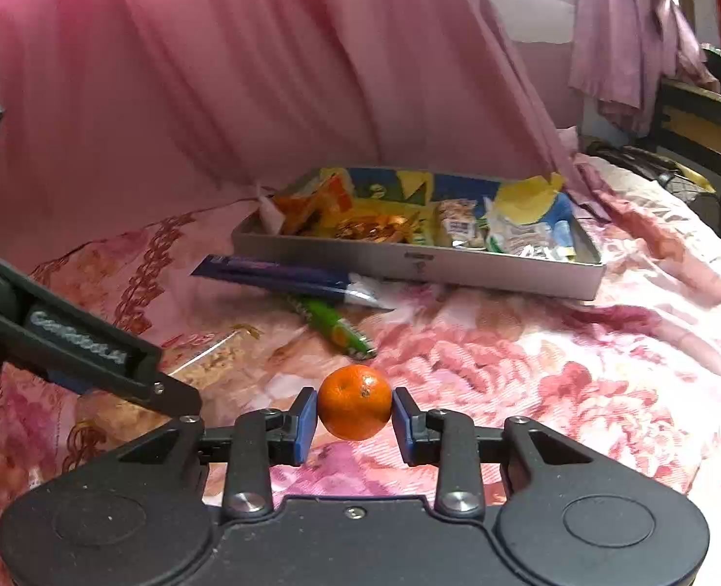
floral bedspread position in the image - (569, 387)
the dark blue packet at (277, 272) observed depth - 29.6 centimetres
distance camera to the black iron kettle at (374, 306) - not in the image
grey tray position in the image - (497, 271)
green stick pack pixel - (336, 326)
